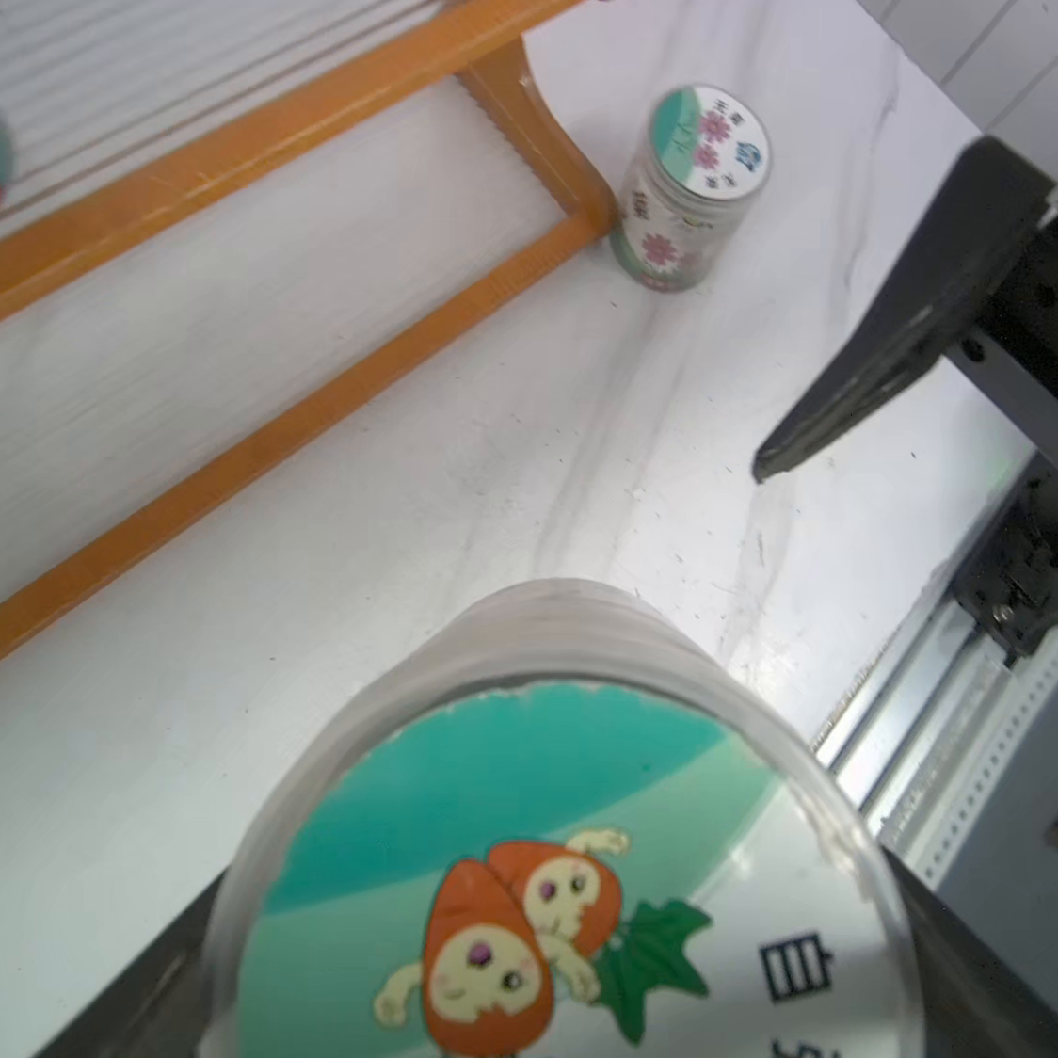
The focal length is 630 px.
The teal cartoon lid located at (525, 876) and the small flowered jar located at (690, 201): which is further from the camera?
The small flowered jar
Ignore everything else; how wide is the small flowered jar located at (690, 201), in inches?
2.8 in
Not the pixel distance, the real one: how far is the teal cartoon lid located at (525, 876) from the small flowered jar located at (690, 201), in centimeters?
37.2 cm
